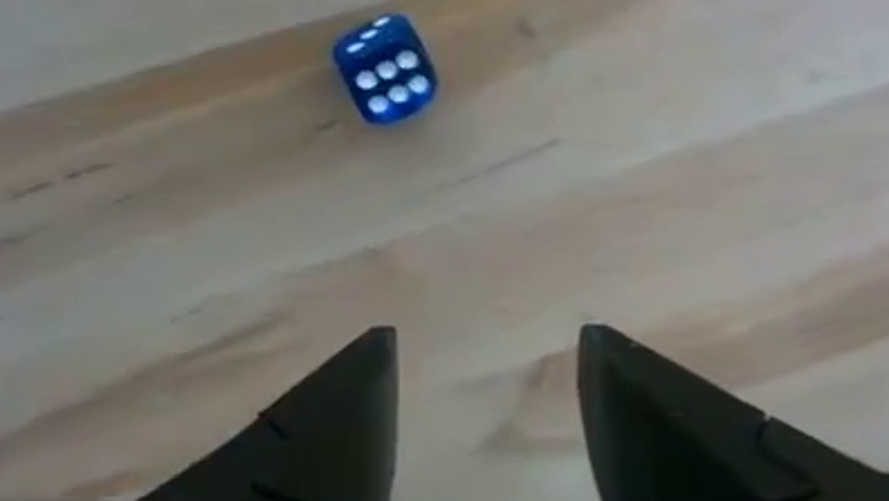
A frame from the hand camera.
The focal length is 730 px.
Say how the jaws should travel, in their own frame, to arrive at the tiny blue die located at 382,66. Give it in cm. left by 1.7 cm; up by 3.9 cm; forward by 2.1 cm
